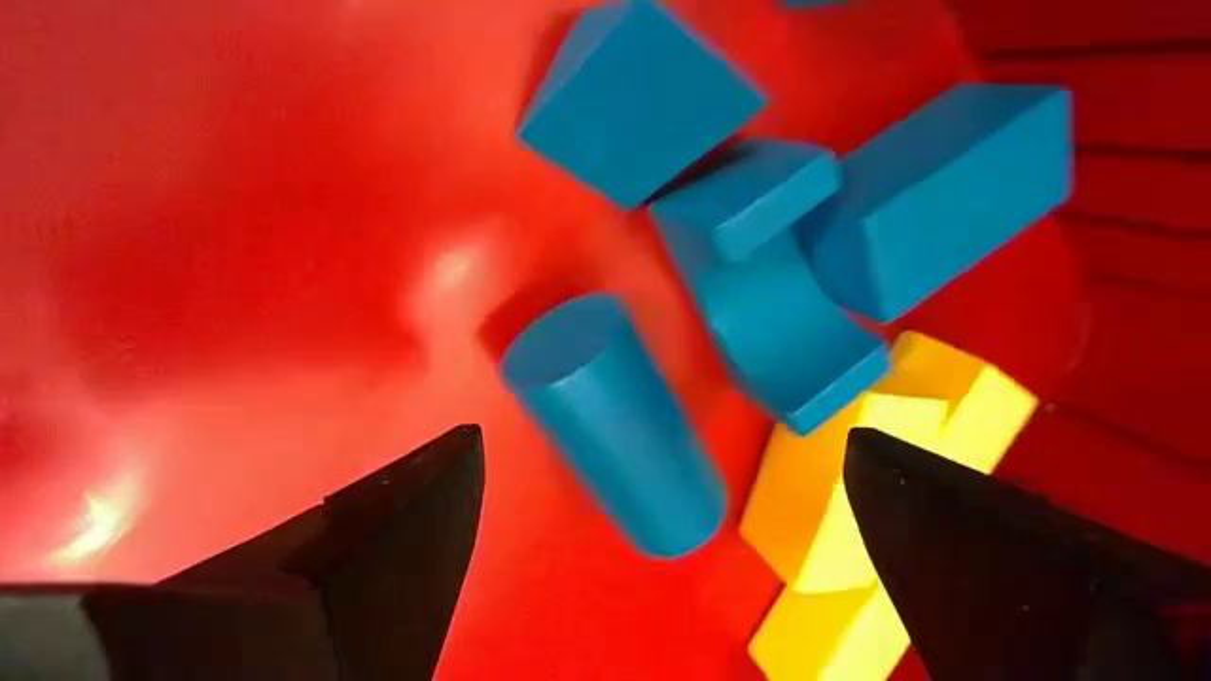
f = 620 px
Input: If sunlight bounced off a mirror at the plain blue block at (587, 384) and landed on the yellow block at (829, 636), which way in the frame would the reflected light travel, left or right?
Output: right
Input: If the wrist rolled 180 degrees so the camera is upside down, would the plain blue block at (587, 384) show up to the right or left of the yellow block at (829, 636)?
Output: right
